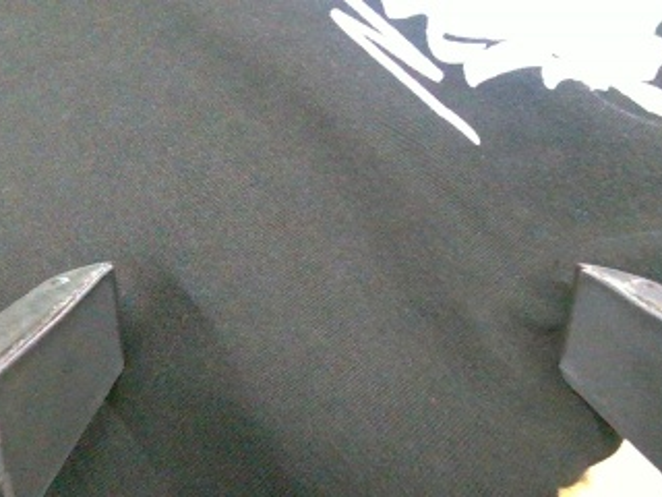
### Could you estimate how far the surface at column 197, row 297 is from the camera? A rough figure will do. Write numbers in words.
one hundred fourteen millimetres

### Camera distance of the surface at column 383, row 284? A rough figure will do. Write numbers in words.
one hundred eighteen millimetres

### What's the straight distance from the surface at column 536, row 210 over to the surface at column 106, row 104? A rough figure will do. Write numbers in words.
one hundred twenty-six millimetres

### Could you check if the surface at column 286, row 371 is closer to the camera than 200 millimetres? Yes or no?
yes

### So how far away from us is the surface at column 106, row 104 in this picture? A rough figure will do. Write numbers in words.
one hundred thirty millimetres

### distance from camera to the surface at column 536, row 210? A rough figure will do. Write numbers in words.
one hundred twenty-two millimetres

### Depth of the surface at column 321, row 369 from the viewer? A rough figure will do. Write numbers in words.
one hundred nine millimetres

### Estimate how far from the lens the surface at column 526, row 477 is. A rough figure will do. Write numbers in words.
one hundred millimetres

